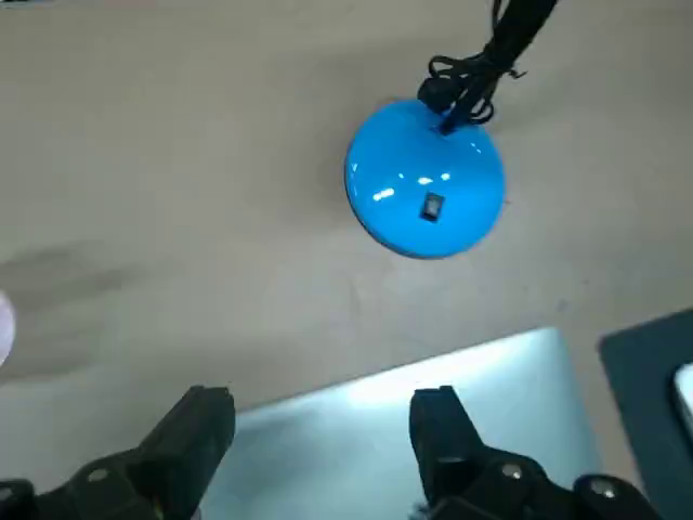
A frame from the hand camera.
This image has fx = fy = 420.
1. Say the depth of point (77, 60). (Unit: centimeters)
around 32.3 cm
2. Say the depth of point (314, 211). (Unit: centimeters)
around 33.8 cm
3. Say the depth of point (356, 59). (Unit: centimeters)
around 36.7 cm
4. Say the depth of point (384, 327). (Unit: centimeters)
around 33.3 cm
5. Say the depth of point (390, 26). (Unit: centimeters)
around 37.8 cm
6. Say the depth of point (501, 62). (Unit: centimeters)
around 25.7 cm
